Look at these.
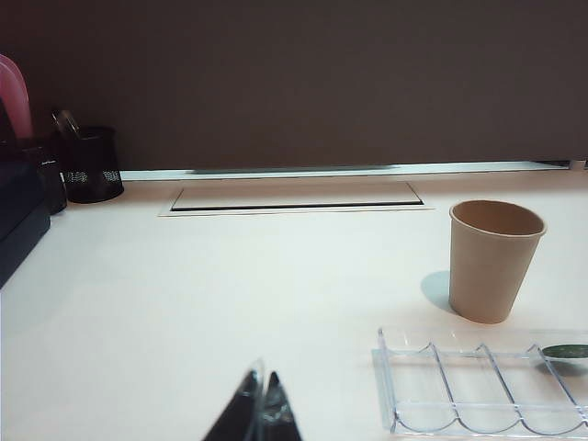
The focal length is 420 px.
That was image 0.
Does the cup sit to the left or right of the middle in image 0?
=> right
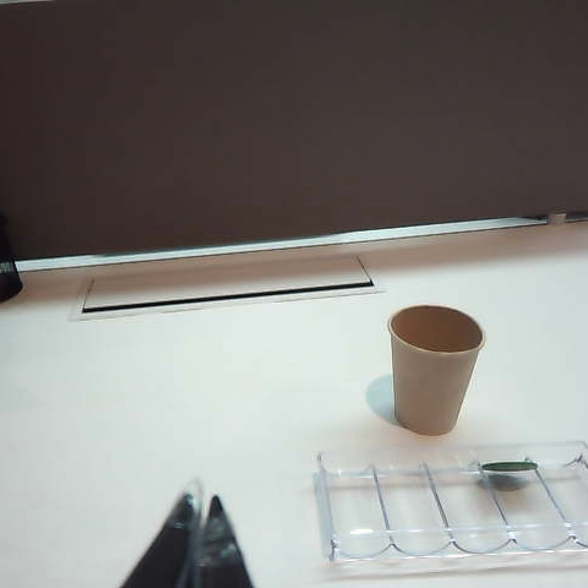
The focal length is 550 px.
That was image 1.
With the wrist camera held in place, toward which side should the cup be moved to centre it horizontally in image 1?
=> left
